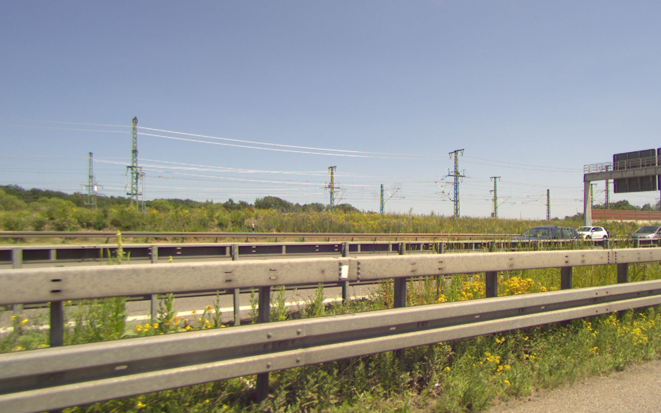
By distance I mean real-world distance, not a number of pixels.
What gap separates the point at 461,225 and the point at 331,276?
4125 cm

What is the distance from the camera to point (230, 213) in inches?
1255

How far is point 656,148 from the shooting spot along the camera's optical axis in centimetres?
4307

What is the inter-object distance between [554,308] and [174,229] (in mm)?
23931

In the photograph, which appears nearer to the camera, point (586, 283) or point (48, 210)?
point (586, 283)

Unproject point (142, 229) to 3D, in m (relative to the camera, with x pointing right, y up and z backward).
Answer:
(-10.76, -1.27, -24.48)

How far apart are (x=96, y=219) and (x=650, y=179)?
170 feet

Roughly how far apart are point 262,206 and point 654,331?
30.9 meters

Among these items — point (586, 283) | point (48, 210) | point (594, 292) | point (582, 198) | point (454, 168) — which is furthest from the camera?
point (454, 168)

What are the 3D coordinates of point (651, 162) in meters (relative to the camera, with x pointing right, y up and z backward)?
(34.04, 4.51, -43.50)

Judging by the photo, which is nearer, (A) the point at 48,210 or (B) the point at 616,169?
(A) the point at 48,210

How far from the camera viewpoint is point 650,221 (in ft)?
218

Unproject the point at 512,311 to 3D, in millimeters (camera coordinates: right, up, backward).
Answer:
(1836, -1019, -4147)

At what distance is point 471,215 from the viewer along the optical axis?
45.9 m

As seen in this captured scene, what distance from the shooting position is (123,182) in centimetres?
4757

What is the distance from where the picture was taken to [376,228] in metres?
36.0

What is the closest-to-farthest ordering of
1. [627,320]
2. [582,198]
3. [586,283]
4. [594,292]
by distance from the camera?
1. [594,292]
2. [627,320]
3. [586,283]
4. [582,198]

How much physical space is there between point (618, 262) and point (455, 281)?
7.64ft

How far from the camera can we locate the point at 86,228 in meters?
23.2

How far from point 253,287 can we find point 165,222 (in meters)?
27.9

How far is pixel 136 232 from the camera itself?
2434 centimetres

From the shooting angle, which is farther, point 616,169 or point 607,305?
point 616,169

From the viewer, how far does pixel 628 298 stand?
16.8 ft
